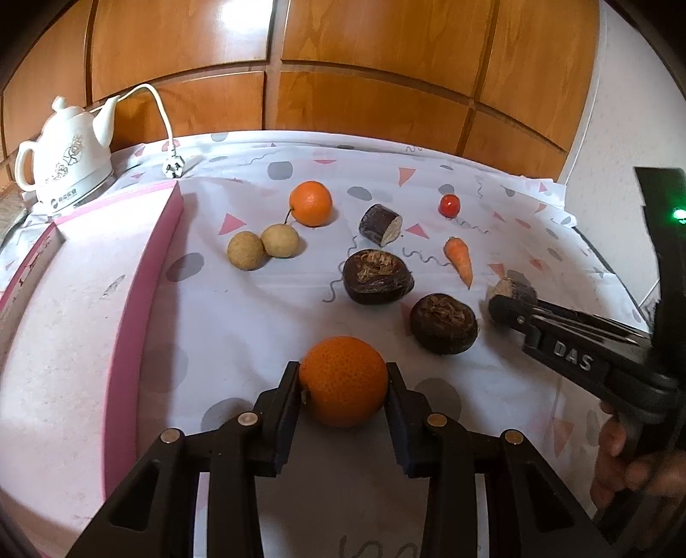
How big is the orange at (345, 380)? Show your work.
True size ≈ 3.4 cm
Edges: (304, 390), (387, 371)
Size in the image = √((387 − 304)² + (390 − 371)²) = 85 px
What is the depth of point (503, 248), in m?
0.274
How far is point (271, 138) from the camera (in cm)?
36.6
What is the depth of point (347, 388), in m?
0.093
